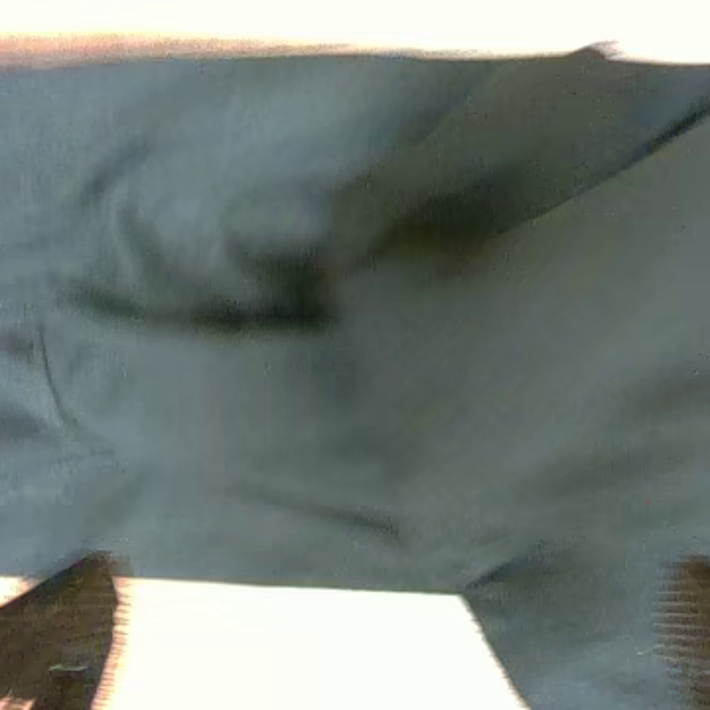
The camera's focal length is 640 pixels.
Q1. How far must the fingertips go to be at the fabric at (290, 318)? No need to be exact.
A1. 0.15m

